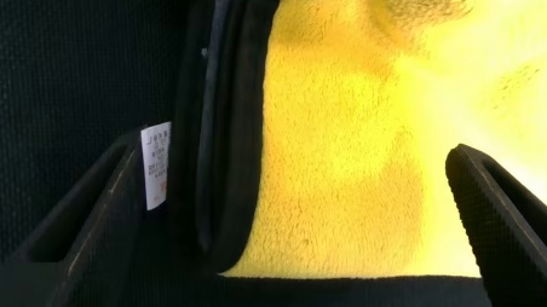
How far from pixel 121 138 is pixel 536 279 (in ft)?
0.331

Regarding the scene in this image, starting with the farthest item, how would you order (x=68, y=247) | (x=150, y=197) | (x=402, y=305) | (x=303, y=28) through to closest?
(x=402, y=305) > (x=303, y=28) > (x=150, y=197) > (x=68, y=247)

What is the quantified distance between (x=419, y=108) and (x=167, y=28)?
9.5cm

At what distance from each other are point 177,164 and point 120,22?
4.8cm

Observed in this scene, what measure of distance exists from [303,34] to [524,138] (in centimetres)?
10.6

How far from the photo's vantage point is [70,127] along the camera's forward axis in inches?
4.38

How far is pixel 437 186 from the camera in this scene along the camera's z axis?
0.487ft

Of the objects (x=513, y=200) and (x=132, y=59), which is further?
(x=132, y=59)

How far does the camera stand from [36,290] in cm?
6.4

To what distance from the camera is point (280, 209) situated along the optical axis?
12.6 cm

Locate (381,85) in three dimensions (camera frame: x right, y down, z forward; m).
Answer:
(0.040, -0.025, 0.147)

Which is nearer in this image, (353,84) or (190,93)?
(190,93)

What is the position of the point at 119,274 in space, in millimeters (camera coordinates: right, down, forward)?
(-36, 29, 89)

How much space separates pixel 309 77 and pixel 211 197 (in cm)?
5.4

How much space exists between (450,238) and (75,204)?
13.2 centimetres

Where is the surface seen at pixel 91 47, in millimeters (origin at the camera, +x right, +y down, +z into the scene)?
(-55, -32, 116)

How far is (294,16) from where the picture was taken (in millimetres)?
136

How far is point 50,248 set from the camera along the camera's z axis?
0.074 m

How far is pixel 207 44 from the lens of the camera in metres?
0.120

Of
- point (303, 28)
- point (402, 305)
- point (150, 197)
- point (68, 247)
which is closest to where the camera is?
point (68, 247)

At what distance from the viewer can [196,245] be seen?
12.3cm

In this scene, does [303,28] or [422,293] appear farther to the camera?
[422,293]

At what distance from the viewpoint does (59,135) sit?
0.360 feet
